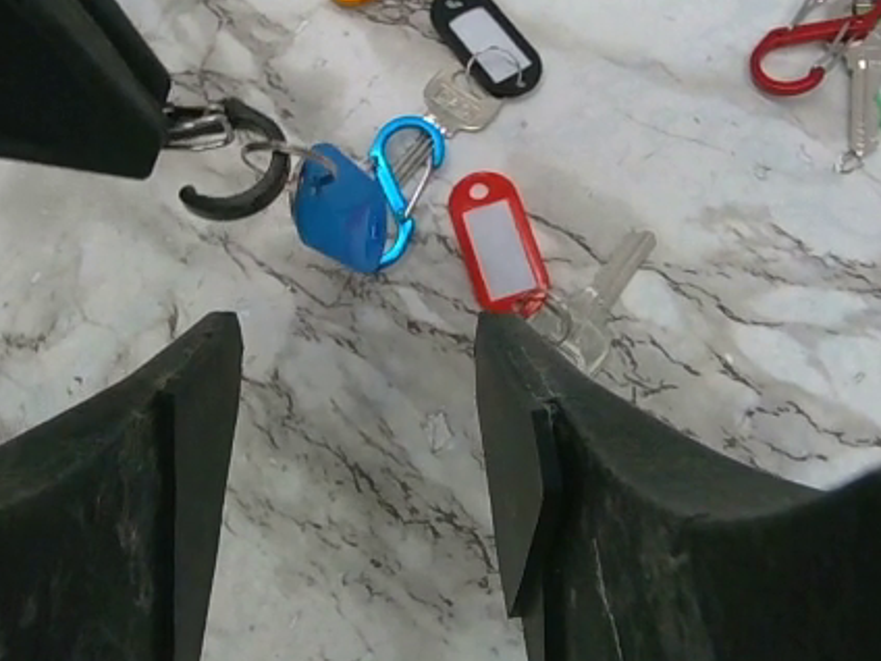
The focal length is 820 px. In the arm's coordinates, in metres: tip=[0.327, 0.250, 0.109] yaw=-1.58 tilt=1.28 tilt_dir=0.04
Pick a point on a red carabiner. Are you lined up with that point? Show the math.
Red carabiner: at (840, 30)
Where the gripper would land if it went straight down: (416, 415)
Gap right in the picture ≈ 0.133 m
Gap up in the picture ≈ 0.106 m
Picture right, in the arm's axes = (cos(yaw), sin(yaw)) = (cos(-1.58), sin(-1.58)) = (-0.009, -1.000)
Picture up, in the arm's axes = (-sin(yaw), cos(yaw)) = (1.000, -0.009)
Move = gap right * picture right + gap up * picture up = 0.133 * (-0.009, -1.000) + 0.106 * (1.000, -0.009) = (0.105, -0.134) m
Target = tip + move = (0.327, 0.250) + (0.105, -0.134) = (0.432, 0.116) m
Distance to move = sqrt(0.105^2 + (-0.134)^2) = 0.170 m
Lined up (within 0.02 m)? 0.170 >= 0.02, so no
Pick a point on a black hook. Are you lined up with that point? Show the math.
Black hook: at (231, 206)
Where the gripper would land if it went straight down: (416, 415)
Gap right in the picture ≈ -0.019 m
Gap up in the picture ≈ 0.017 m
Picture right, in the arm's axes = (cos(yaw), sin(yaw)) = (cos(-1.58), sin(-1.58)) = (-0.009, -1.000)
Picture up, in the arm's axes = (-sin(yaw), cos(yaw)) = (1.000, -0.009)
Move = gap right * picture right + gap up * picture up = -0.019 * (-0.009, -1.000) + 0.017 * (1.000, -0.009) = (0.017, 0.019) m
Target = tip + move = (0.327, 0.250) + (0.017, 0.019) = (0.344, 0.269) m
Distance to move = sqrt(0.017^2 + 0.019^2) = 0.025 m
Lined up (within 0.02 m)? 0.025 >= 0.02, so no
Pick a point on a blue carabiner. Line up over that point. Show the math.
Blue carabiner: at (402, 206)
Where the gripper would land if it went straight down: (416, 415)
Gap right in the picture ≈ -0.003 m
Gap up in the picture ≈ 0.062 m
Picture right, in the arm's axes = (cos(yaw), sin(yaw)) = (cos(-1.58), sin(-1.58)) = (-0.009, -1.000)
Picture up, in the arm's axes = (-sin(yaw), cos(yaw)) = (1.000, -0.009)
Move = gap right * picture right + gap up * picture up = -0.003 * (-0.009, -1.000) + 0.062 * (1.000, -0.009) = (0.062, 0.002) m
Target = tip + move = (0.327, 0.250) + (0.062, 0.002) = (0.389, 0.252) m
Distance to move = sqrt(0.062^2 + 0.002^2) = 0.062 m
Lined up already (within 0.02 m)? 0.062 >= 0.02, so no
